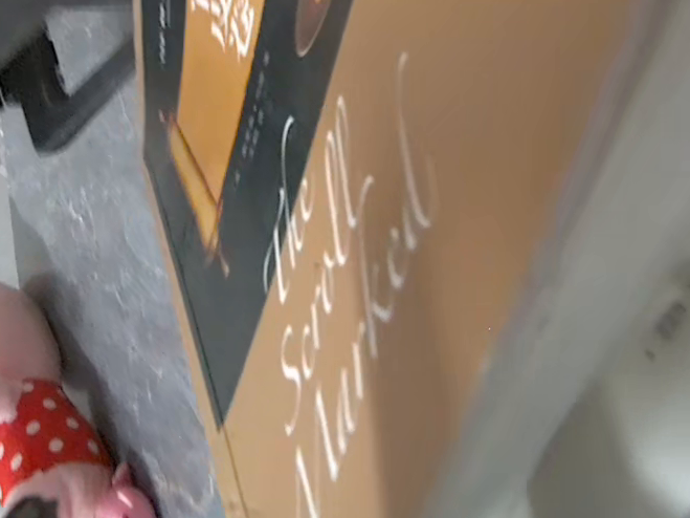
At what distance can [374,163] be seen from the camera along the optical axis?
0.367 ft

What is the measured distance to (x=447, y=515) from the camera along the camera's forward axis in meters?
0.098

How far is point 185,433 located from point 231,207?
0.681 ft

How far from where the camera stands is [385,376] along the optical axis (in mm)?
107

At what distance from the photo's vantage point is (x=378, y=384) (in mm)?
108

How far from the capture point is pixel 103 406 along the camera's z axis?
1.428ft

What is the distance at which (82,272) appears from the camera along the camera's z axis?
1.326 feet

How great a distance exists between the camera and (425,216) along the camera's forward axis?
0.101 m

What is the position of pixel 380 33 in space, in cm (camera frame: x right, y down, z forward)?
(0.5, -3.4, 10.9)

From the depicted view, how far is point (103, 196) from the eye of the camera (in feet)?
1.145

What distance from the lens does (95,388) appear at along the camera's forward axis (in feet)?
1.427

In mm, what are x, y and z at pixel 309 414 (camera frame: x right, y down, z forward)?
(-7, 24, 126)

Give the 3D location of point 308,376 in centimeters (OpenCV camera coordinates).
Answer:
(-0.7, 1.8, 12.8)
